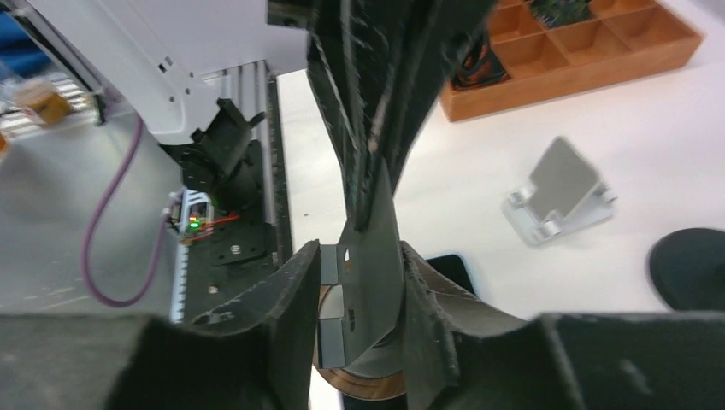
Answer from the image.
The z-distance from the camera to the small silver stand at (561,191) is 371 mm.
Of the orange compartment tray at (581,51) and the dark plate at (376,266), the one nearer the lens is the dark plate.
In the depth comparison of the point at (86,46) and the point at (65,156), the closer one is the point at (86,46).
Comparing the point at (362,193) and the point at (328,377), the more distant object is the point at (328,377).
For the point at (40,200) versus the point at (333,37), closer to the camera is the point at (333,37).
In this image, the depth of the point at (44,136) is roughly 644 mm.
